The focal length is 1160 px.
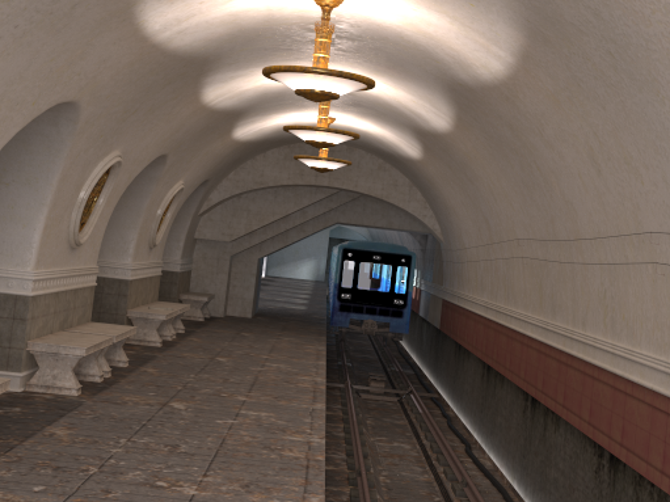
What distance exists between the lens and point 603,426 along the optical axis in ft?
34.3

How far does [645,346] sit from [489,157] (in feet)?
17.7

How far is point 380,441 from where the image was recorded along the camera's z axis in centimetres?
1857

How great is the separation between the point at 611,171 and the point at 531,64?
1082mm

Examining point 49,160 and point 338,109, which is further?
point 338,109

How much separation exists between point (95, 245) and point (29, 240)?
9.53 feet

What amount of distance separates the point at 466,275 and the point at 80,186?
9996mm

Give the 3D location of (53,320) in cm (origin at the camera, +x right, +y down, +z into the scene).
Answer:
(-314, 77, 1316)

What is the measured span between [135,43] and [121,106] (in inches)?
74.3

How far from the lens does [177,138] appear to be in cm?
1623

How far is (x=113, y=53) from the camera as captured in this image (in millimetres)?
10149

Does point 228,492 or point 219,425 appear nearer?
point 228,492

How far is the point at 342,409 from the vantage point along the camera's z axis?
2024 centimetres

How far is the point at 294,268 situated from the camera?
62.5 m

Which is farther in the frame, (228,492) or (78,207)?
(78,207)

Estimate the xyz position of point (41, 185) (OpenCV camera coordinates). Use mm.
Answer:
(-2976, -670, 11872)

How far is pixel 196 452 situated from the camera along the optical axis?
9.72 meters

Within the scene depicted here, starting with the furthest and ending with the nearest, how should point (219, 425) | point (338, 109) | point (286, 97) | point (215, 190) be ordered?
1. point (215, 190)
2. point (338, 109)
3. point (286, 97)
4. point (219, 425)

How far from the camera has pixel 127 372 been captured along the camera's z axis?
1449cm

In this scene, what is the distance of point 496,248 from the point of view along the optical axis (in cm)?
1718

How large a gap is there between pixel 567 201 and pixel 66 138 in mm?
4972

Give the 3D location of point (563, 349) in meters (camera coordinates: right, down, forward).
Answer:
(2.41, 1.04, 12.32)

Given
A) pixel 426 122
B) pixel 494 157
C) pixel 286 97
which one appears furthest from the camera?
pixel 286 97
